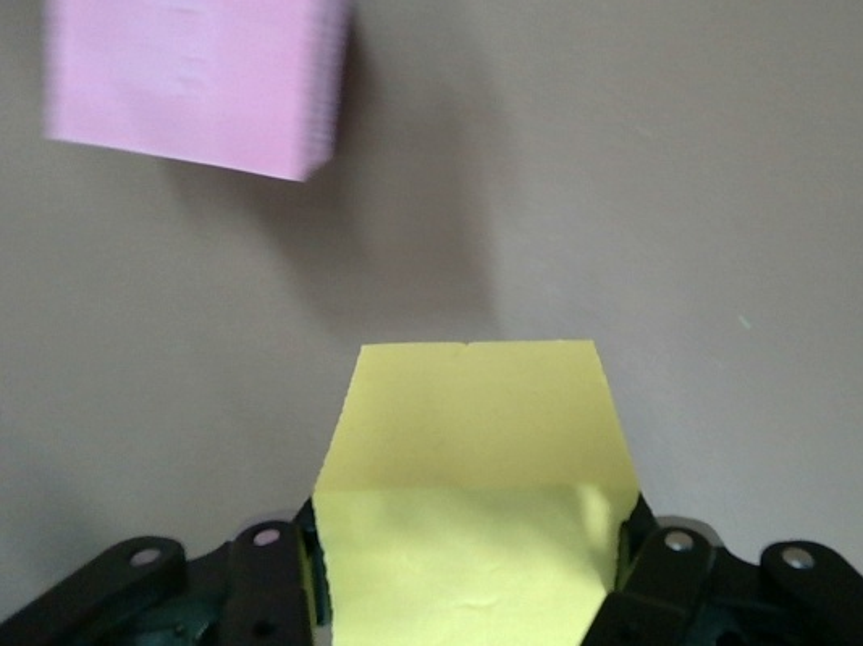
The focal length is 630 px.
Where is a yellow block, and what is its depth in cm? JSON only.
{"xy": [475, 493], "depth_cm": 11.0}
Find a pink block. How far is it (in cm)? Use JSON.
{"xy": [196, 39], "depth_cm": 16.1}
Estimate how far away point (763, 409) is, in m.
0.292
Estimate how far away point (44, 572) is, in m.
0.260
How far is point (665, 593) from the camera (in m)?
0.094
